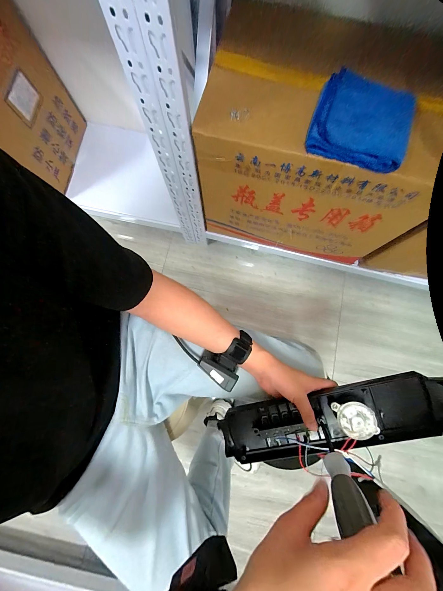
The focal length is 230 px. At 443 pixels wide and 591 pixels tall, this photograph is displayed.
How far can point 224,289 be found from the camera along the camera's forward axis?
1042mm

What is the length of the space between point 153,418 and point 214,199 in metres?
0.609

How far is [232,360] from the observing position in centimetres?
37.8

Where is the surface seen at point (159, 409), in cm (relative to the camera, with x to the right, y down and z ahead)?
(-12.0, 22.0, 44.7)

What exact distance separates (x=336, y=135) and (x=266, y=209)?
25.3 centimetres

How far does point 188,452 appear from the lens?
900 mm

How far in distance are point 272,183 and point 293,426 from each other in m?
0.529

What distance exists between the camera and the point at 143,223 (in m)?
0.991

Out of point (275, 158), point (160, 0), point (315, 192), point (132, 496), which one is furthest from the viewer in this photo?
point (315, 192)

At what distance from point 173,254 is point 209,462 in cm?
82.9

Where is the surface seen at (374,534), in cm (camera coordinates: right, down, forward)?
(10.9, 17.0, 16.4)

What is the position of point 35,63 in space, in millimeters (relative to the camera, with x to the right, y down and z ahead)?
(-665, -829, 823)

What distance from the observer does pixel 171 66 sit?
367 millimetres

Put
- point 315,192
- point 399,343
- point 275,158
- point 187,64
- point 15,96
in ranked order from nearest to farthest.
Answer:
point 275,158 → point 315,192 → point 187,64 → point 15,96 → point 399,343

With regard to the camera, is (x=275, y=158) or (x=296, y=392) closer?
(x=296, y=392)

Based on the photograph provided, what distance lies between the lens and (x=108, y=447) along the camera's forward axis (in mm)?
375

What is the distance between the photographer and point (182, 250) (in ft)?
3.605

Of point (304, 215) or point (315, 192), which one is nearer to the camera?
point (315, 192)

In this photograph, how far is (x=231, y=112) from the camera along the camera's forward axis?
0.478 metres

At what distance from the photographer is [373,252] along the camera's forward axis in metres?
0.797

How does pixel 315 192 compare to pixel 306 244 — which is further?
pixel 306 244

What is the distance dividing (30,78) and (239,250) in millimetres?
976

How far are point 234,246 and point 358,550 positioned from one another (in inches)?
38.19
